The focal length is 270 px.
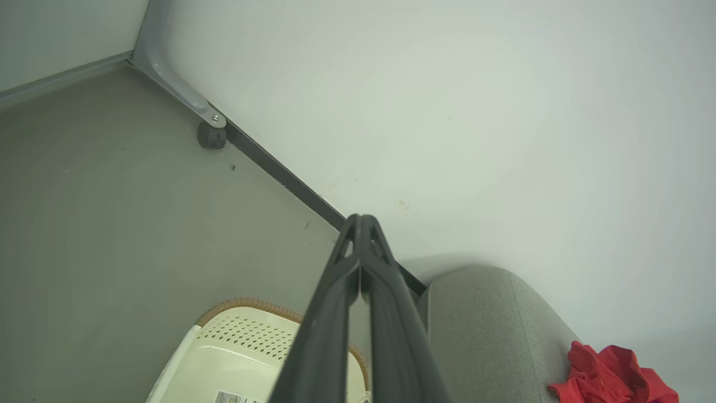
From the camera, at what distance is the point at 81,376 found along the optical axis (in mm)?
317

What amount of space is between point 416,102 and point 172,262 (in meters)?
0.529

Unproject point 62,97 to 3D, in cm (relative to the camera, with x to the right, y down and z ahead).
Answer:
(-51.5, -20.3, 43.6)

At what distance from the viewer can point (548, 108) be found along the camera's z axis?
0.482m

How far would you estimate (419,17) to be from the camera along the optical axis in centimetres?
43.9

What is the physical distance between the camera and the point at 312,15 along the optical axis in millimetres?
465

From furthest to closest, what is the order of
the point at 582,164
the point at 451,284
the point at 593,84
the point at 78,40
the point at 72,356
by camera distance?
the point at 451,284 > the point at 582,164 > the point at 593,84 > the point at 78,40 > the point at 72,356

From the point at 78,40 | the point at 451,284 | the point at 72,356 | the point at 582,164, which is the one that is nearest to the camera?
the point at 72,356

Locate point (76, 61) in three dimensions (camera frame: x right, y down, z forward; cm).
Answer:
(-45.4, -24.7, 40.3)

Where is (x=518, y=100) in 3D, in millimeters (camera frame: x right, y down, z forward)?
(292, -207, 485)

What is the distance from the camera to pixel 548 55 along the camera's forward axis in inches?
17.10

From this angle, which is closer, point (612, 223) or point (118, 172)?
point (118, 172)

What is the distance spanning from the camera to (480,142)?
0.547 metres

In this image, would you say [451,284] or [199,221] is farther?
[451,284]

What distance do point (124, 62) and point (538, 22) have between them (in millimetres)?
784

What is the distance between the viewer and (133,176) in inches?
18.49

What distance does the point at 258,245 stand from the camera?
0.586 metres

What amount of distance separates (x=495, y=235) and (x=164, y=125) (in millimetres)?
800

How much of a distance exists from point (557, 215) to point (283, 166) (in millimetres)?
659

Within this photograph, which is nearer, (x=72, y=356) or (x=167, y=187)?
(x=72, y=356)

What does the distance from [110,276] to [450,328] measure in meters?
0.658

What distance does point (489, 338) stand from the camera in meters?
0.558

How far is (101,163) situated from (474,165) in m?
0.700
